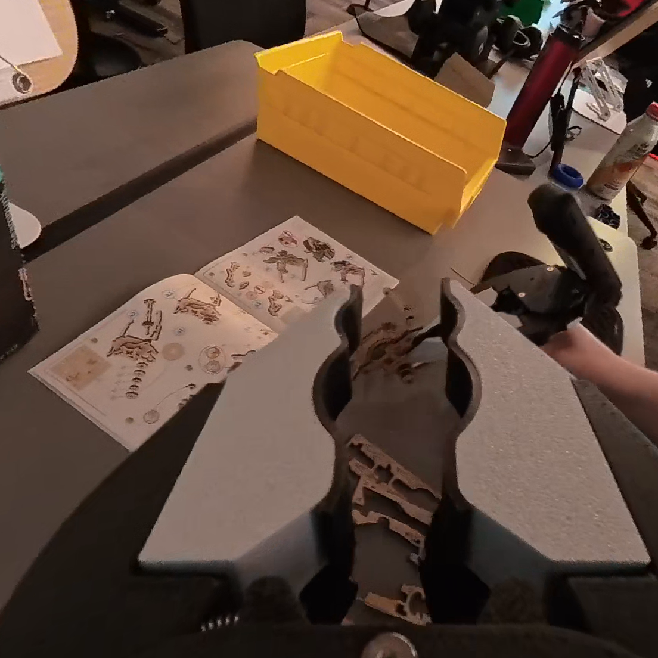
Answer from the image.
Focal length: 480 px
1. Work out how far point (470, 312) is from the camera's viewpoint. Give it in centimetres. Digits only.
11.2
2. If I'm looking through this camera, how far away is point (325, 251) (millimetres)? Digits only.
530
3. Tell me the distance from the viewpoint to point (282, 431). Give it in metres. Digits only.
0.086
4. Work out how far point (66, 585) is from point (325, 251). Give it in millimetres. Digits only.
478
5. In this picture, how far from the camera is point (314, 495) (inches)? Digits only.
2.9
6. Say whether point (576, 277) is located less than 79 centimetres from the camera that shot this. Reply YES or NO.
YES
